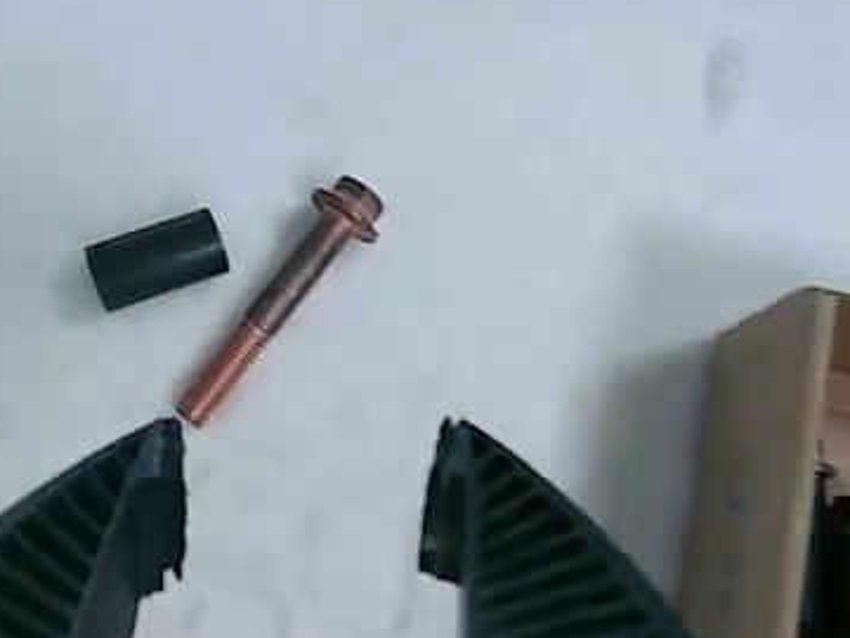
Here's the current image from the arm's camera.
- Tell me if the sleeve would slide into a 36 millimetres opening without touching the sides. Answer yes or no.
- Yes
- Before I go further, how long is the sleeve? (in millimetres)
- Best guess, 34 millimetres.
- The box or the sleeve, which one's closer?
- I'd say the box.
